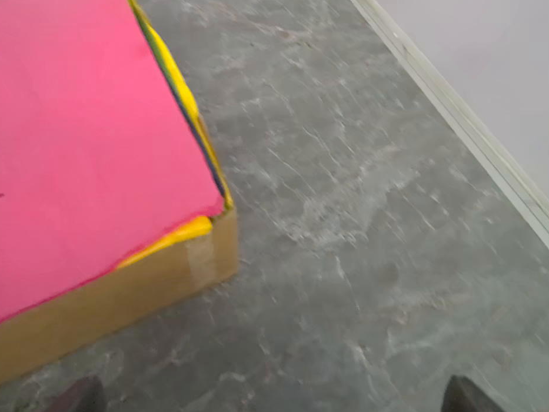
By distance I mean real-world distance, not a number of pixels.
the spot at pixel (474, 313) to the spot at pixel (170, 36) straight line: 0.284 m
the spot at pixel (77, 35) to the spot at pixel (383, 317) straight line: 0.221 m
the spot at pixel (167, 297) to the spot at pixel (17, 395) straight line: 0.074 m
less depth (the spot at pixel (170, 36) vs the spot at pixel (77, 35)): The spot at pixel (77, 35)
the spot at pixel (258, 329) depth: 0.201 m
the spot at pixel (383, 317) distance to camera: 0.208 m
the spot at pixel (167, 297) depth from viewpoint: 0.192 m
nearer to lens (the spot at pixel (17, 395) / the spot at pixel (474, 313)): The spot at pixel (17, 395)
